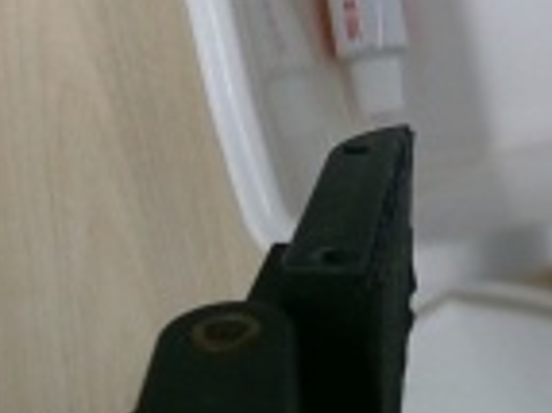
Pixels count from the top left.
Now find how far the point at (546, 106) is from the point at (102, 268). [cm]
~15.0 cm
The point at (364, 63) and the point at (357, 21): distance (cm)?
~1.4 cm
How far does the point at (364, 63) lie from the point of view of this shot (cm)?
~26.1 cm
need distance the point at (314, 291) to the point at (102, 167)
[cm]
~21.4 cm
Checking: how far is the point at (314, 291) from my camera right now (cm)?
~7.5 cm
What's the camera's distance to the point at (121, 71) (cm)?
~27.5 cm
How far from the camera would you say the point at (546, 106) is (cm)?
~25.6 cm
